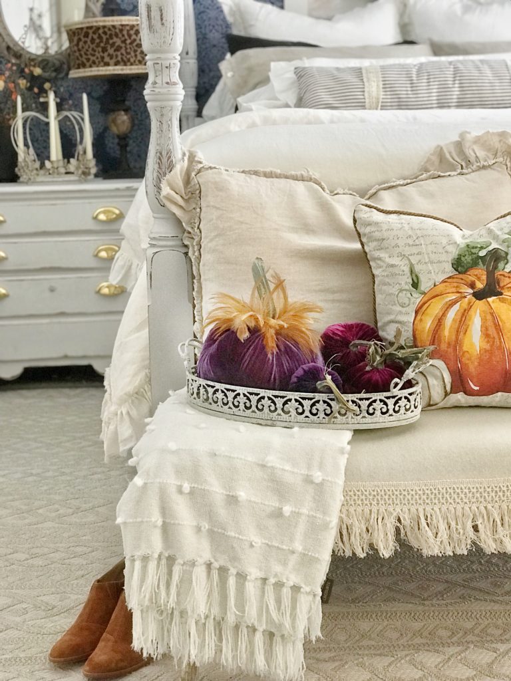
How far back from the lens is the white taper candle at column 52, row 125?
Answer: Approx. 421.4 centimeters.
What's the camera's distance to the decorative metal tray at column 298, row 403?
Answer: Approx. 214.8 centimeters.
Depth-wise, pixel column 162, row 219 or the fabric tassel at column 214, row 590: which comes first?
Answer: The fabric tassel at column 214, row 590.
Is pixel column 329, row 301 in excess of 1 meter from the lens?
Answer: Yes.
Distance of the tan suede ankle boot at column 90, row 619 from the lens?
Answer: Approx. 230.2 centimeters.
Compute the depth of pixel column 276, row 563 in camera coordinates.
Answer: Approx. 203.7 centimeters.
